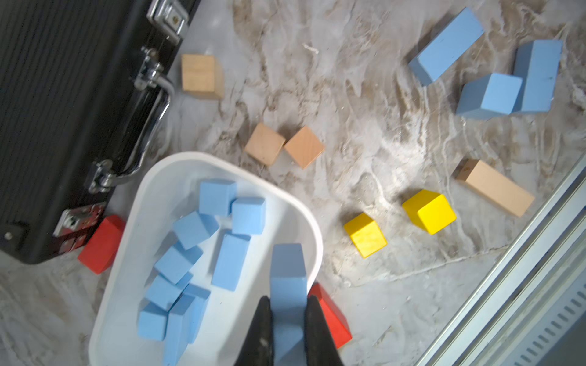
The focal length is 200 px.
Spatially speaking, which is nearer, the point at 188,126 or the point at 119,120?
the point at 119,120

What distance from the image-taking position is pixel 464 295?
25.1cm

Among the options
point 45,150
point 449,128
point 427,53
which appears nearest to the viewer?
point 45,150

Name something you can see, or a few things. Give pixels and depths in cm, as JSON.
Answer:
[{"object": "blue block", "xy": [289, 269], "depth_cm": 8.2}, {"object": "white tub", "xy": [317, 250], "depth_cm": 17.4}]

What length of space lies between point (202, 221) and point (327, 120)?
0.533 ft

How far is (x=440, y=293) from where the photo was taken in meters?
0.250

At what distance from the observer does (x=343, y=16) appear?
20.6 cm

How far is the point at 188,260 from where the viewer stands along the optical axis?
0.210 m

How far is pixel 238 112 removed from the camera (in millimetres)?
219

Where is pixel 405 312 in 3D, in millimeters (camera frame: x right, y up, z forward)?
(144, -144, 254)

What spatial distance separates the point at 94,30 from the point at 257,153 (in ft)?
0.476

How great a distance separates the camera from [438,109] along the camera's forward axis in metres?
0.218

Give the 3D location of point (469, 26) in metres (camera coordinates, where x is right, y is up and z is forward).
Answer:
(0.170, 0.144, 0.194)

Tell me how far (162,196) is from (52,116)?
0.311 feet

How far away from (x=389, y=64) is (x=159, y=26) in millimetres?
215

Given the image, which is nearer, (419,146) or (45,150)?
(45,150)

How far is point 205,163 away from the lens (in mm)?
166

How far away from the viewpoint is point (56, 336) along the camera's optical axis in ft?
0.852
